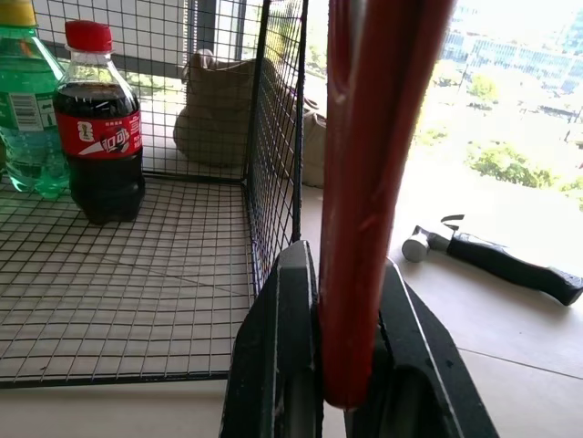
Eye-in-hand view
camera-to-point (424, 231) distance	39.4 cm.
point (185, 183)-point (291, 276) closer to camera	Point (291, 276).
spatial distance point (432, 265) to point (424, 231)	4.4 cm.
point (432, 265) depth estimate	36.6 cm.
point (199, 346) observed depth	22.9 cm.
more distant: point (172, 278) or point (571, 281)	Point (571, 281).
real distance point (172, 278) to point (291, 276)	22.3 cm.
